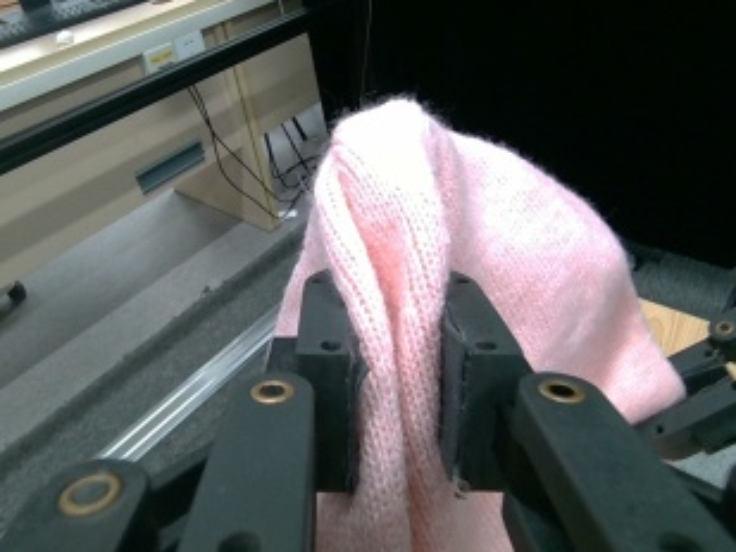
Please tell me the depth of the spot at pixel 291,179 as seen from the camera. Answer in mm. A rough figure will do.
=> 1948 mm
Depth to the spot at pixel 258,82, please. Answer in mm. A rough figure will do.
=> 1493 mm
What's the distance to the pink knit at 401,341 from the camera position? Answer in mm. A rough figure will do.
=> 92 mm
What's the range from the camera to the spot at pixel 665,239? Answer in mm. A rough figure will do.
=> 1293 mm
How far from the camera would you say the spot at pixel 634,358 is? Answer in mm. A rough figure will do.
=> 179 mm
the spot at pixel 10,429 further than 700 mm from cam
Yes or no?
=> yes
